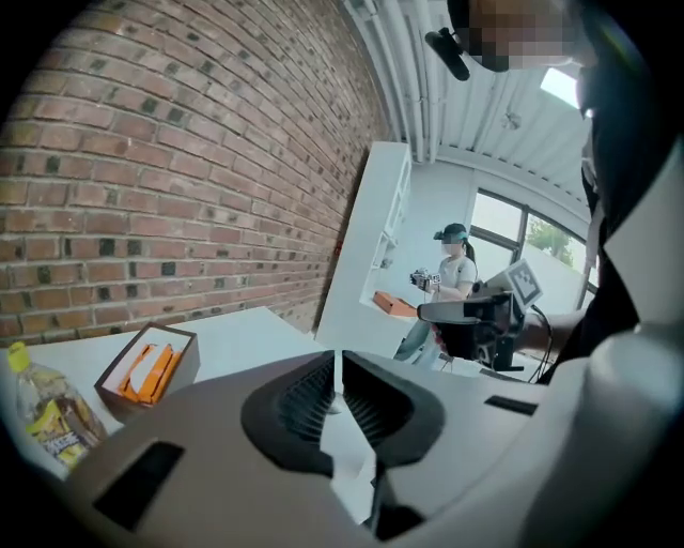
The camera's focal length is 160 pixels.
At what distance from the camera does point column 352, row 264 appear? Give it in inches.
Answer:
I'd estimate 43.3 in.
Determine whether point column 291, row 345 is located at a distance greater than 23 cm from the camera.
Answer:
yes
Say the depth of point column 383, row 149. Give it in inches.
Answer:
Depth: 37.6 in.
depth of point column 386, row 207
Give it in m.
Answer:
The depth is 0.982 m.
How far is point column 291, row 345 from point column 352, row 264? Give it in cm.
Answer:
It comes to 71.8 cm.
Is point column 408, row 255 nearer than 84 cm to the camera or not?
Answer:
no
